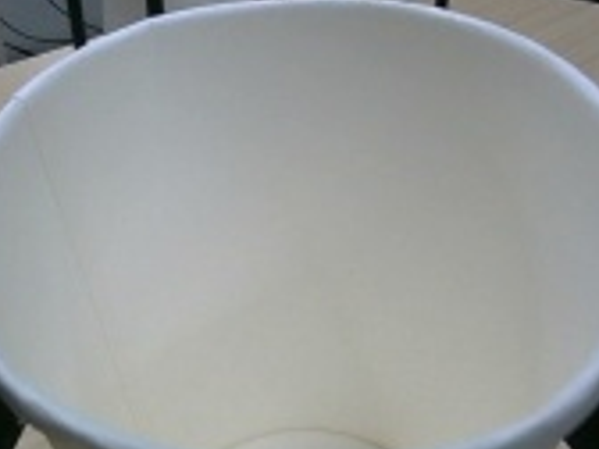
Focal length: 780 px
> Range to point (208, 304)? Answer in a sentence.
The distance between the lens and point (208, 304) is 11.7 centimetres.
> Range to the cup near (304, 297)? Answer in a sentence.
The distance between the lens and the cup near (304, 297) is 12.2 centimetres.
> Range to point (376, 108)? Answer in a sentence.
The distance between the lens and point (376, 108) is 9.6 centimetres.
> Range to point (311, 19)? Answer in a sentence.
The distance between the lens and point (311, 19) is 9.2 centimetres.
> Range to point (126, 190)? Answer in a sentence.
The distance between the lens and point (126, 190) is 9.6 centimetres.
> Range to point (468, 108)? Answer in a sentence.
The distance between the lens and point (468, 108) is 8.9 centimetres.
